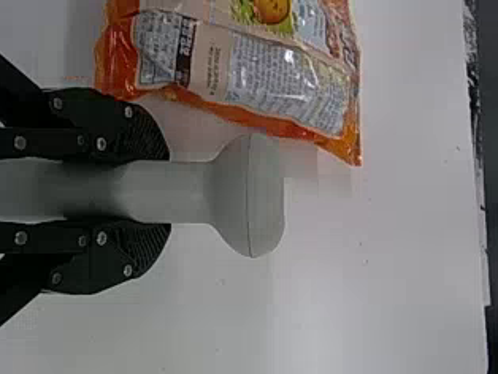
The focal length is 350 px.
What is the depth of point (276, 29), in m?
0.26
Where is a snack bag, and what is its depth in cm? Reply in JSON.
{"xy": [232, 67], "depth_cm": 24.1}
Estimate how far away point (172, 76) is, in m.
0.22
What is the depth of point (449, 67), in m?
0.48
